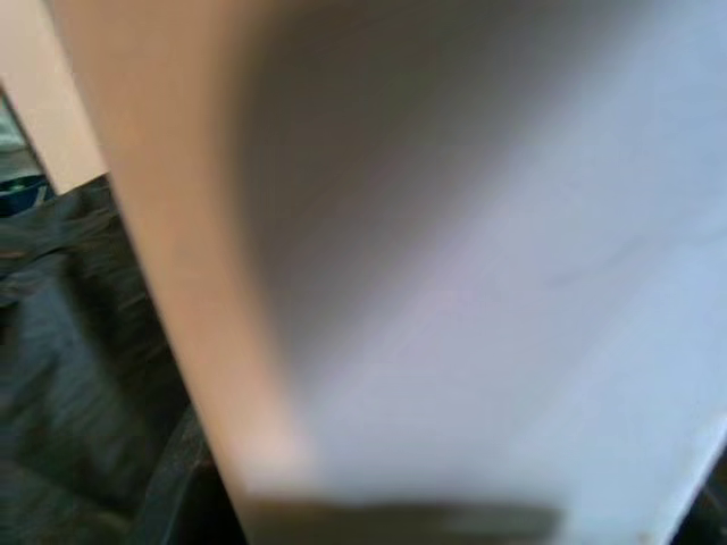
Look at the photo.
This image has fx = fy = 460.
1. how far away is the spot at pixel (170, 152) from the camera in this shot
From where the picture was taken, the spot at pixel (170, 152) is about 7.0 cm away.
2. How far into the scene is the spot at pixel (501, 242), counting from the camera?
The camera is separated from the spot at pixel (501, 242) by 6.1 cm.
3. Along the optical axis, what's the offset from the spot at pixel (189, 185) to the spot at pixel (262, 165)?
Relative to the camera, the spot at pixel (262, 165) is deeper than the spot at pixel (189, 185) by 3.9 cm.
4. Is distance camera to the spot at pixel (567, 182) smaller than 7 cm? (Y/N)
Y.
